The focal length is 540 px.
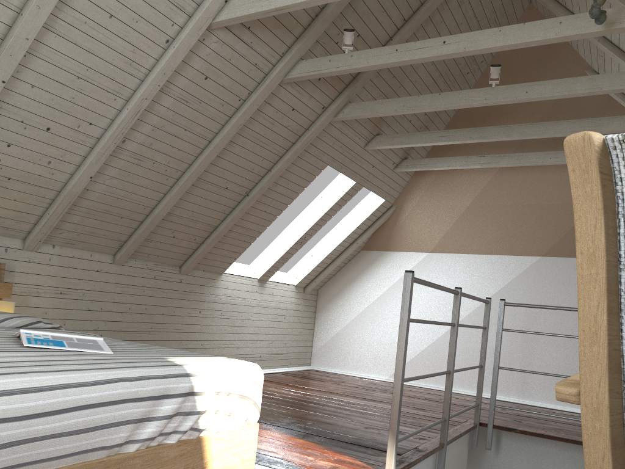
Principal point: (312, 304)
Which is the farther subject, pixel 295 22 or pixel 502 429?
pixel 502 429

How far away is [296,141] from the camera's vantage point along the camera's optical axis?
352 centimetres

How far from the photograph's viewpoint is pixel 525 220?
4.58 m

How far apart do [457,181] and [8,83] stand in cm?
352

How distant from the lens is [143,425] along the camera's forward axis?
1.22m

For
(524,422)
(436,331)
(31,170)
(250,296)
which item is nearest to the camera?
(31,170)

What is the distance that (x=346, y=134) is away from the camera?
377cm

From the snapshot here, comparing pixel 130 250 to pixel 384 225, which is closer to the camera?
pixel 130 250

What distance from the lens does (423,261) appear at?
522 cm

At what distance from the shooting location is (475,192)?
4.65 metres

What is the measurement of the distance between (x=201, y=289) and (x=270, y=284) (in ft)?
3.06

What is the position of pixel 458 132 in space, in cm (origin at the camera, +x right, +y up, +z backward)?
(100, 118, -367)

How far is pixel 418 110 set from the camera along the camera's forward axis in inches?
126

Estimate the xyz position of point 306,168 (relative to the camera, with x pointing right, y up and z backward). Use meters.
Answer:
(-0.05, 0.97, -3.82)

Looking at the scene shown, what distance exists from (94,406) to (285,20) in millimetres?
2306

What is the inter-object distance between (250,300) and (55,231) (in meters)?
2.00

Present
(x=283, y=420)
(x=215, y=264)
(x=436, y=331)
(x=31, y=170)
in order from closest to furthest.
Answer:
(x=31, y=170) < (x=283, y=420) < (x=215, y=264) < (x=436, y=331)

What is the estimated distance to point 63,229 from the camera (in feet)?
9.88

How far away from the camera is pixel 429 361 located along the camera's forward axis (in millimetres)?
5128

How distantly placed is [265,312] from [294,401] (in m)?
1.46

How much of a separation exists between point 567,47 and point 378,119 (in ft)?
4.61

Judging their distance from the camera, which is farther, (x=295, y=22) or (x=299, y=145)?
(x=299, y=145)

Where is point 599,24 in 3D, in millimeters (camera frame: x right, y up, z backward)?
(1108, 1081, -2071)
